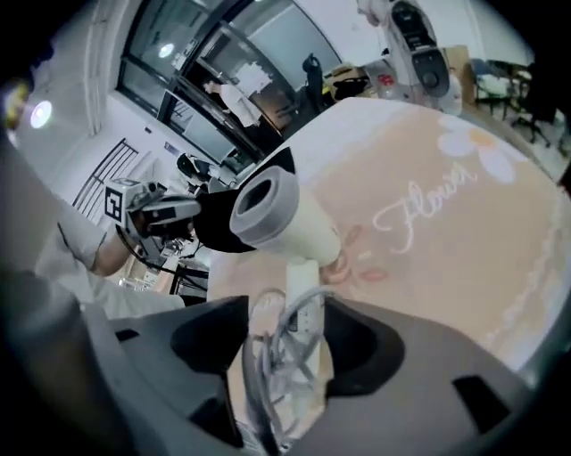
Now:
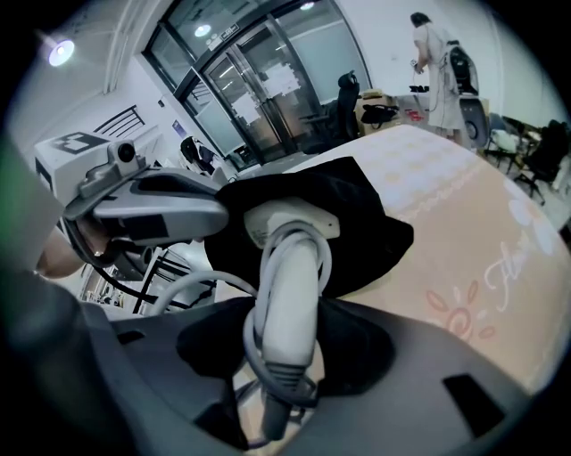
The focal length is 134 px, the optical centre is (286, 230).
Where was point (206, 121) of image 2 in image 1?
[194, 135]
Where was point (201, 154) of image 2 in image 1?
[197, 167]
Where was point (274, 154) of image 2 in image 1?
[264, 150]
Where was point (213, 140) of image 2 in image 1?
[205, 151]
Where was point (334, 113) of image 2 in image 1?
[304, 99]
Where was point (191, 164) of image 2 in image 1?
[190, 178]
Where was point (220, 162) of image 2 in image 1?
[217, 170]
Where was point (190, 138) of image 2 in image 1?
[184, 155]
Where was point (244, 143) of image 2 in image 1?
[234, 147]
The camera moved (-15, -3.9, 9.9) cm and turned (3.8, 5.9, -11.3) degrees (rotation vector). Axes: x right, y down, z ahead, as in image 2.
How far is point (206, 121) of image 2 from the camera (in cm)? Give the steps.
Match in image 1: (194, 135)
Lens distortion: too large to triangulate
Estimated depth ≈ 229.6 cm
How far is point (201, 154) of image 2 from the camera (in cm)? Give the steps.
Match in image 1: (197, 167)
Lens distortion: too large to triangulate
Estimated depth ≈ 240.2 cm
